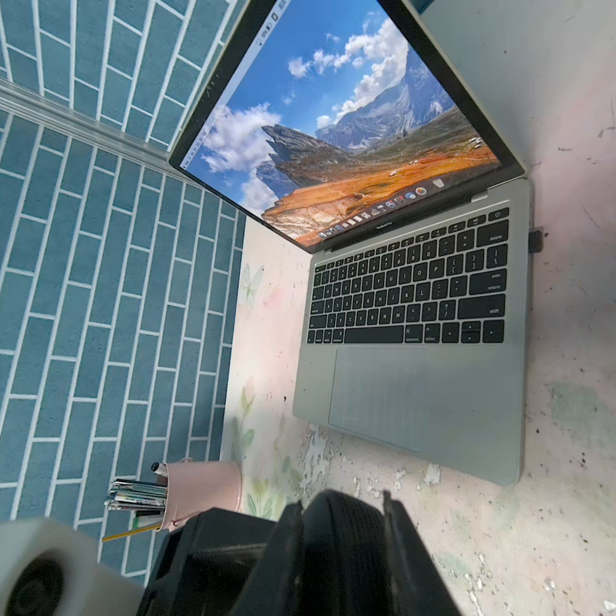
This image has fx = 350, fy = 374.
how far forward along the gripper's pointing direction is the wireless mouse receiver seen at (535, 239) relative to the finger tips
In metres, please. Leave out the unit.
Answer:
0.193
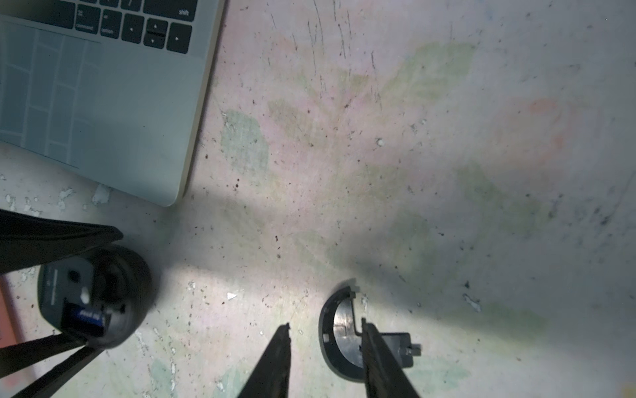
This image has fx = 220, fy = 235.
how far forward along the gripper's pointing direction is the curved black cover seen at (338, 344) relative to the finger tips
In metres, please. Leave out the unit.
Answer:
0.027
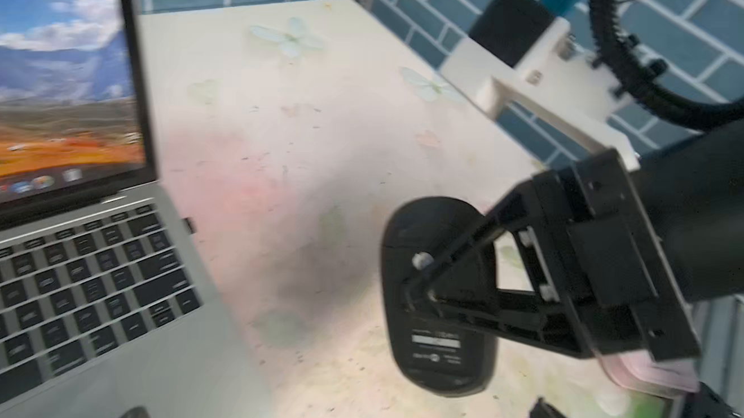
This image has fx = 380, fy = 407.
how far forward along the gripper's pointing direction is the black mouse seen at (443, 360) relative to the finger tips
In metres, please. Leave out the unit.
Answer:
0.071
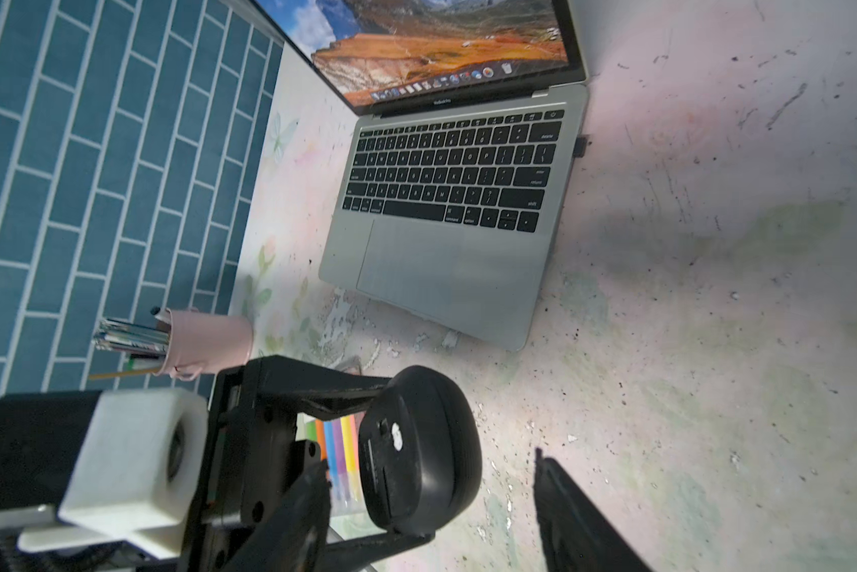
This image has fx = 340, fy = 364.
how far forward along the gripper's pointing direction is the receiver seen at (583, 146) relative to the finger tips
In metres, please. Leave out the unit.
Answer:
0.235
